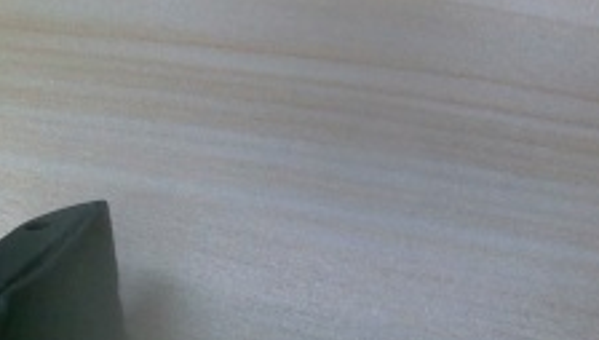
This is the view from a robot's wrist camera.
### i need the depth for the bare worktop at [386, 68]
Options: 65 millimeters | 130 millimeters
130 millimeters

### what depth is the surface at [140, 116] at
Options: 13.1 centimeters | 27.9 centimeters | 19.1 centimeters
13.1 centimeters

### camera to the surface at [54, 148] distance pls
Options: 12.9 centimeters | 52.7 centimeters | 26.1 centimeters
12.9 centimeters

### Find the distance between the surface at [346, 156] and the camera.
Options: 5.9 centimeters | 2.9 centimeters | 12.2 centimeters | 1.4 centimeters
12.2 centimeters

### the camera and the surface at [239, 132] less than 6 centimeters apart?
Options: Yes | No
No

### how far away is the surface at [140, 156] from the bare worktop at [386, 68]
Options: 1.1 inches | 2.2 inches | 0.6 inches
2.2 inches

